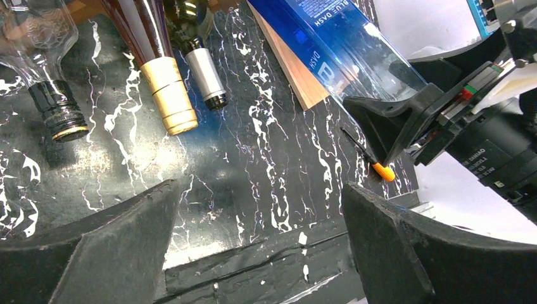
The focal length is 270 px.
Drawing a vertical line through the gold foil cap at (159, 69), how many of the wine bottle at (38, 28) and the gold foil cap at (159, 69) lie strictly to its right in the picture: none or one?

None

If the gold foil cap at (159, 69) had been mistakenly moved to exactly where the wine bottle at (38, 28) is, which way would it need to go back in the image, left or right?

Right

